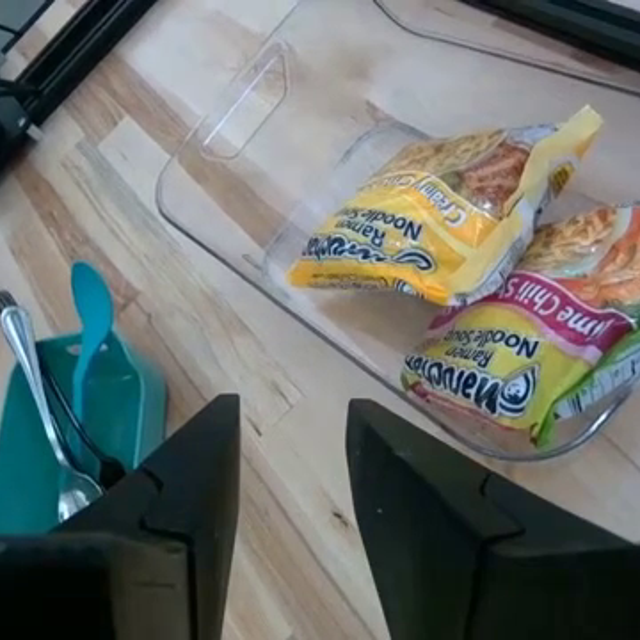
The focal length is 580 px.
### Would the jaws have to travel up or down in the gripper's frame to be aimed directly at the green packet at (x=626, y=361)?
It's down in the gripper's frame.

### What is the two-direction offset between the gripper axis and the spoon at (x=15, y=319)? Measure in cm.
The gripper should go 16.7 centimetres to the left and 8.2 centimetres down.

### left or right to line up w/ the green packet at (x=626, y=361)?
right

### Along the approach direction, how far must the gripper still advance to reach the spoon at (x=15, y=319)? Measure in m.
0.275 metres or so.

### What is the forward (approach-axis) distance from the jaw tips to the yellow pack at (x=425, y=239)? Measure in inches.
Close to 6.7 inches.

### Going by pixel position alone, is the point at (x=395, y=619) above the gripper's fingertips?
No.

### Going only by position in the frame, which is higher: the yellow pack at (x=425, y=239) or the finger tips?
The yellow pack at (x=425, y=239) is higher in the frame.

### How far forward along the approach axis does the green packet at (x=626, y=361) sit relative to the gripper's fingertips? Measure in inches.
I'd say 3.1 inches.

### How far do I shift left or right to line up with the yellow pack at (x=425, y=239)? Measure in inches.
2.9 inches to the right, roughly.

